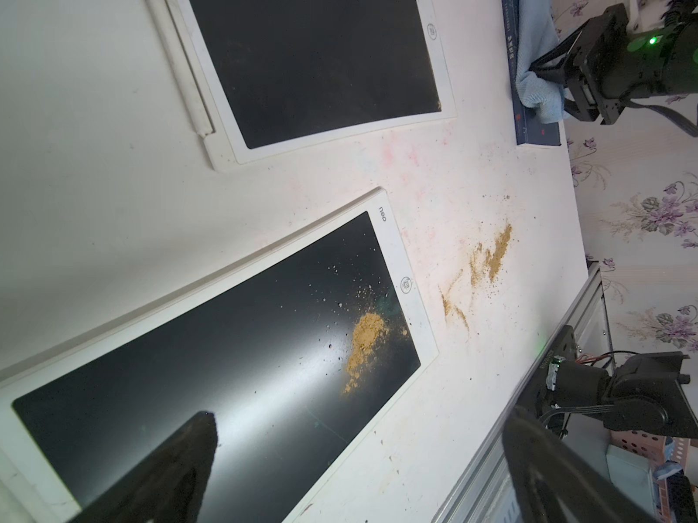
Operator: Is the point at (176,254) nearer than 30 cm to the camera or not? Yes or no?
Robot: Yes.
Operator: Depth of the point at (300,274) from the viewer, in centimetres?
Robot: The point at (300,274) sits about 19.9 cm away.
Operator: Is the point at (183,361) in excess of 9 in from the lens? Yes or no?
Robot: No.
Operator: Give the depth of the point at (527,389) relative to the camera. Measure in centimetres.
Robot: About 38.1 cm.
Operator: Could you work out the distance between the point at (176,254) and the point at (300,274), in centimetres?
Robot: Around 7.2 cm.
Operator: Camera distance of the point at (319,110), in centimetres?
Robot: 20.8 cm.
